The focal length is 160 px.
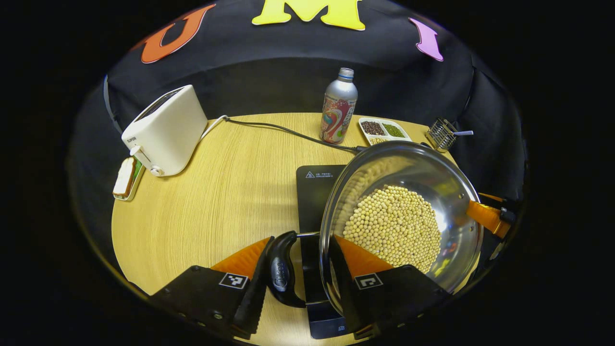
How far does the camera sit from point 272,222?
216 millimetres

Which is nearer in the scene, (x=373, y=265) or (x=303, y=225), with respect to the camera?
(x=373, y=265)

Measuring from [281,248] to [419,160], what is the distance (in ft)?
0.717

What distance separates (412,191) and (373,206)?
8.4 cm

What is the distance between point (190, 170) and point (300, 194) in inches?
9.65

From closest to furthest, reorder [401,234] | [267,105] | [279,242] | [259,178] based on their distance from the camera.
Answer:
[279,242] → [401,234] → [259,178] → [267,105]

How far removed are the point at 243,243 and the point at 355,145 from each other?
309 millimetres

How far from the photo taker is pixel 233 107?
1.245ft

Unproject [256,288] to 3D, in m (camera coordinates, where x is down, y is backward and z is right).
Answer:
(0.074, -0.063, -0.029)

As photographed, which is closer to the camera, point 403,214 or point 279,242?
point 279,242

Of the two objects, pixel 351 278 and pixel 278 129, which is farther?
pixel 278 129

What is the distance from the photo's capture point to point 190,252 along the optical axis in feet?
0.547

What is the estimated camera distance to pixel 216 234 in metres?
0.195

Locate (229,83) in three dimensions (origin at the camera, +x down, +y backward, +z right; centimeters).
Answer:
(-28.6, -30.8, -21.0)

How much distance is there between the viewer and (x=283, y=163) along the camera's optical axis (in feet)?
0.927

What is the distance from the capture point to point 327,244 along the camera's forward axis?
0.113 metres

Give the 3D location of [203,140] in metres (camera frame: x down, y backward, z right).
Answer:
(-0.100, -0.311, -0.256)

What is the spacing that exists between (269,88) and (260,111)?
0.089m

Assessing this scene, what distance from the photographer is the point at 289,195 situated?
9.63 inches

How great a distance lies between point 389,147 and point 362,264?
149mm

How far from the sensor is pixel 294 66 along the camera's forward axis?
0.298 meters

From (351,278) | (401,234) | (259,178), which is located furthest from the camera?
(259,178)

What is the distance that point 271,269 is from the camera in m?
0.093
